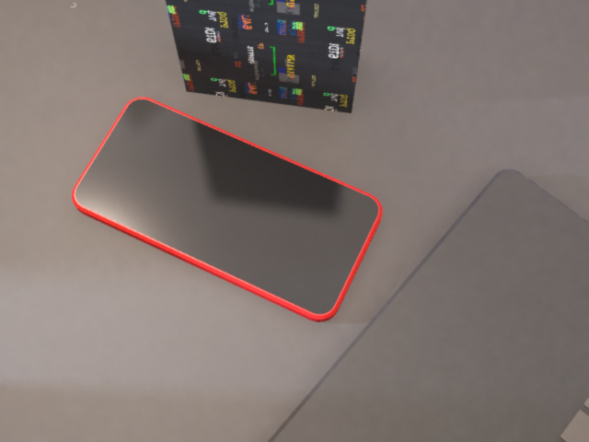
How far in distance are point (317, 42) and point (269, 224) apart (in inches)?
3.62

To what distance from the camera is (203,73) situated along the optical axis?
1.445ft

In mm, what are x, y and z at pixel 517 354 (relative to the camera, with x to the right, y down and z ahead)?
(104, 62, 397)

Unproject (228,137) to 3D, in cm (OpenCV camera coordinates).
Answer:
(-3.4, -4.3, 44.3)

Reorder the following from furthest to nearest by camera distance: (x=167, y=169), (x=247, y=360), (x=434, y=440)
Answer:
1. (x=167, y=169)
2. (x=247, y=360)
3. (x=434, y=440)

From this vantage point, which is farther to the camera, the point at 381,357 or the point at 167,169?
the point at 167,169

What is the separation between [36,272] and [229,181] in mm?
106

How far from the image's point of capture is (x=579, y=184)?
0.442 meters

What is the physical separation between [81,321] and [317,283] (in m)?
0.116

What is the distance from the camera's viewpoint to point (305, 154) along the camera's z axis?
448mm

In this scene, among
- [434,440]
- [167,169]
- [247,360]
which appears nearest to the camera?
[434,440]

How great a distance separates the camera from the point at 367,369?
39.4 cm

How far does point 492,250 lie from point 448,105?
0.089 m

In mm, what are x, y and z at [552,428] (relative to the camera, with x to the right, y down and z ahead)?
(117, 94, 385)

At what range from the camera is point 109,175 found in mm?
435

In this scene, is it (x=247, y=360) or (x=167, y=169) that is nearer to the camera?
(x=247, y=360)

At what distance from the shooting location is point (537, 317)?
0.404 m

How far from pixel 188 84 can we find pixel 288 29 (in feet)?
0.271

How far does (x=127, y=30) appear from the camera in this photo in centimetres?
47.6

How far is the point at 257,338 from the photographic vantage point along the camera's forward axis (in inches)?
16.22

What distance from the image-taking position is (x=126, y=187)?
0.432 m
